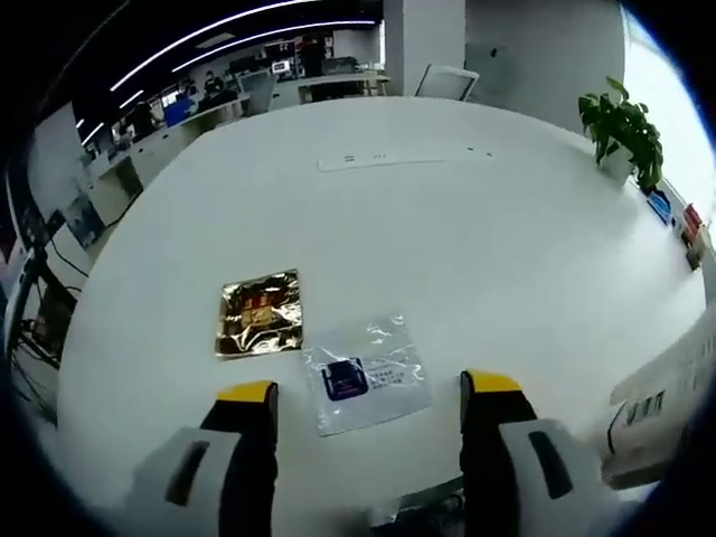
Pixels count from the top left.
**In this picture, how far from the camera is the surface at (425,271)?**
0.170 meters

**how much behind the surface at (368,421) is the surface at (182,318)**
0.042 meters

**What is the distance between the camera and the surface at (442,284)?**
0.161 meters

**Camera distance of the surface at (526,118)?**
0.680 meters

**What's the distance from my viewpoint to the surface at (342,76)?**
1.884 meters

